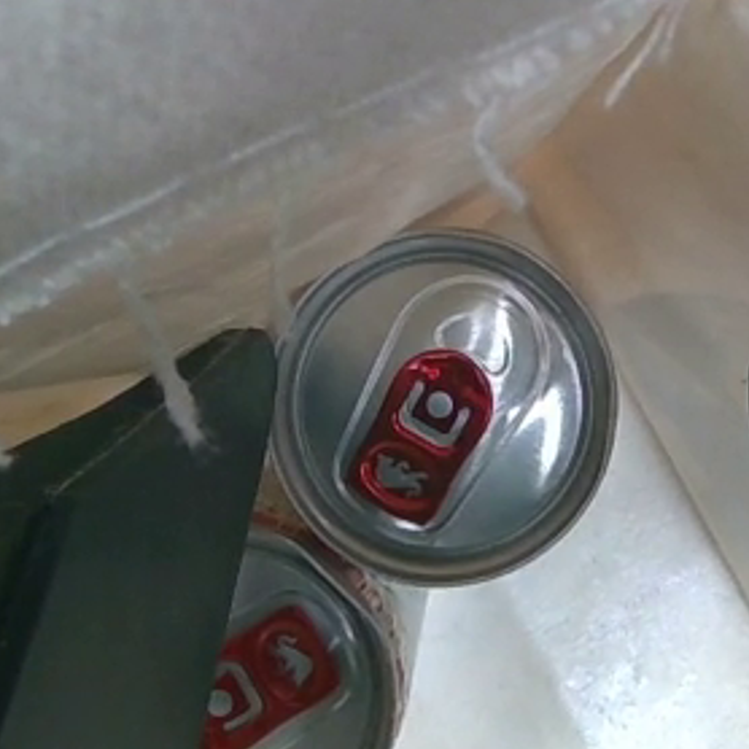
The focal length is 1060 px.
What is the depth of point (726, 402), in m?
0.241
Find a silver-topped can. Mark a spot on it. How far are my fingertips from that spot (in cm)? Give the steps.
Where the fingertips would meet: at (502, 356), depth ~ 14.9 cm
Silver-topped can: at (445, 386), depth ~ 15.5 cm
Forward = object depth - fingertip depth = 15.5 - 14.9 = 0.6 cm
Right of the fingertips ~ -0.8 cm
Down from the fingertips ~ 0.5 cm
Straight-line distance = sqrt(forward**2 + right**2 + down**2) = sqrt(0.6**2 + (-0.8)**2 + 0.5**2) = 1.1 cm
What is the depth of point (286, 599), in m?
0.153
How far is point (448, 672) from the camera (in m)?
0.281
